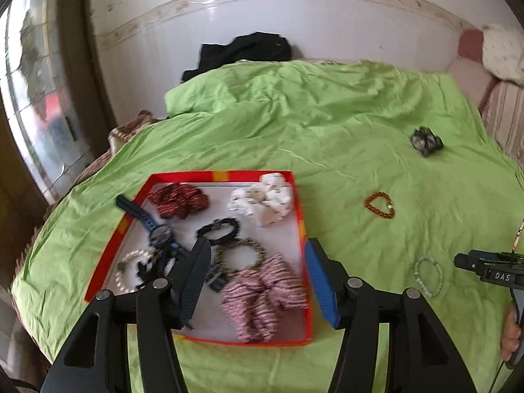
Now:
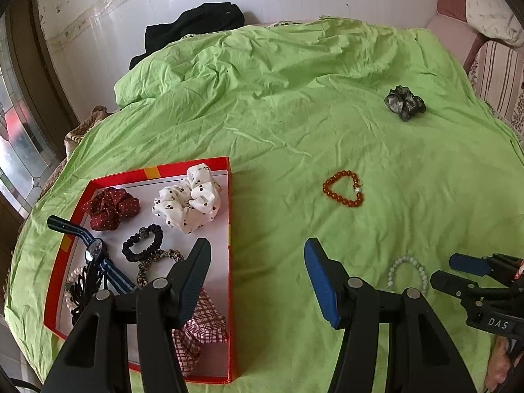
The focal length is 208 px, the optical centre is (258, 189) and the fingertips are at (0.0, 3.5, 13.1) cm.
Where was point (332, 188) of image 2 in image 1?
[372, 204]
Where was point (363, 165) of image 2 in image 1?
[393, 189]
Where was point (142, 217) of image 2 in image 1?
[211, 212]
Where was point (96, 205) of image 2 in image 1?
[164, 195]
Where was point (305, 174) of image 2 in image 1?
[351, 191]
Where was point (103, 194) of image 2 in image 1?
[172, 187]
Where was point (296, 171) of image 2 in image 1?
[344, 189]
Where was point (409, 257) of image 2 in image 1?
[428, 256]
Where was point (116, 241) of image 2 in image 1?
[184, 229]
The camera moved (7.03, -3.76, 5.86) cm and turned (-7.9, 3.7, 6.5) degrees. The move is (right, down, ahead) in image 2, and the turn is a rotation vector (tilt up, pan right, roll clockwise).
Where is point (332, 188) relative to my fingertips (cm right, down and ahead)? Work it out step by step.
In image 1: (372, 204)
Lens distortion: large, but it has little effect on this depth
Corrected for the turn = (372, 204) rotated by (7.9, -3.7, -6.5) degrees = (355, 163)
Shift in y = 163 - 188 = -25 px
Pixels from centre = 163 - 189 = -26 px
Depth = (focal length · move down - pixels from centre · move ahead) / shift = (208 · (-3.76) - (-26) · 5.86) / (-25) = (-782.08 - (-152.36)) / (-25) = -629.72 / (-25) = 25.2 cm
Right of the camera ≈ 9.5 cm
Down from the camera ≈ -0.1 cm
From the fingertips = (right, down, depth) - fingertips = (9.5, -0.1, 25.2) - (0.0, 3.5, 13.1) = (9.5, -3.6, 12.1) cm
Between the fingers? no
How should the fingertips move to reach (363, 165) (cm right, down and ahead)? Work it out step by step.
In image 1: (393, 189)
Lens distortion: large, but it has little effect on this depth
Corrected for the turn = (393, 189) rotated by (7.9, -3.7, -6.5) degrees = (374, 146)
Shift in y = 146 - 165 = -19 px
Pixels from centre = 146 - 189 = -43 px
Depth = (focal length · move down - pixels from centre · move ahead) / shift = (208 · (-3.76) - (-43) · 5.86) / (-19) = (-782.08 - (-251.98)) / (-19) = -530.1 / (-19) = 27.9 cm
Right of the camera ≈ 15.6 cm
Down from the camera ≈ -3.5 cm
From the fingertips = (right, down, depth) - fingertips = (15.6, -3.5, 27.9) - (0.0, 3.5, 13.1) = (15.6, -7.0, 14.8) cm
Between the fingers? no
